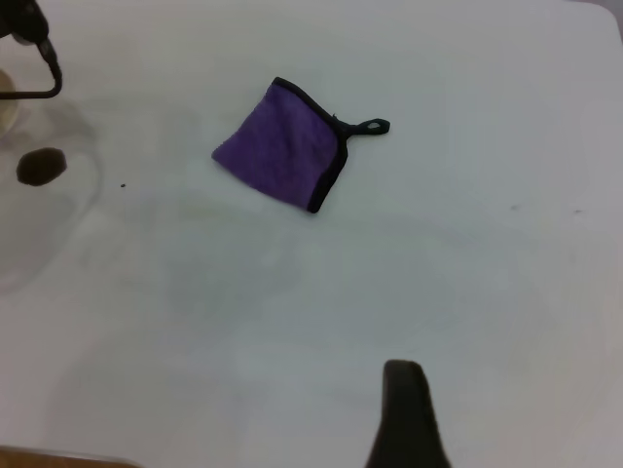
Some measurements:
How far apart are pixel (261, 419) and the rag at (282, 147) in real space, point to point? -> approx 26.6cm
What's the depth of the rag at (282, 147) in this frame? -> About 59.0cm.
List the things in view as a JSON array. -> ["purple cloth with black trim and loop", "white table", "black gripper finger", "dark roundish object", "thin black curved object"]
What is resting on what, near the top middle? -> Purple cloth on the white table
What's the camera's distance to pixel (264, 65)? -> Looks like 64.8cm.
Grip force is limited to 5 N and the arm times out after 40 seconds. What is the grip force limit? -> The grip force limit is 5 N.
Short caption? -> Purple cloth on a white table
